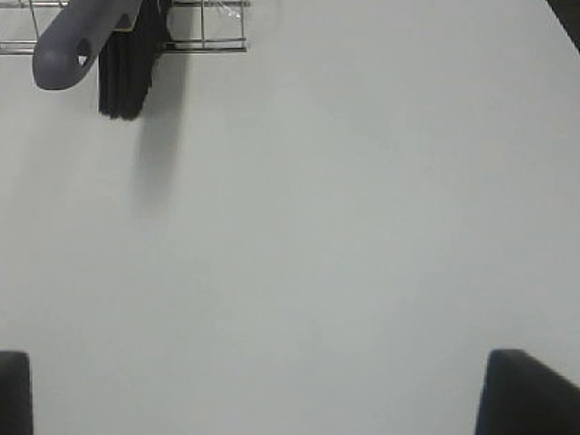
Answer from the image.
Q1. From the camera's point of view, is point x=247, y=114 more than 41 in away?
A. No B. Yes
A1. A

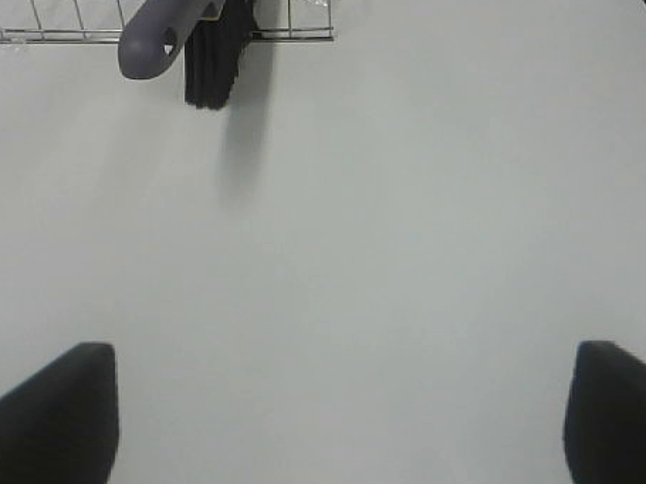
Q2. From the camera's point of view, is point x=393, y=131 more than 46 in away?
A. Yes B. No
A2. B

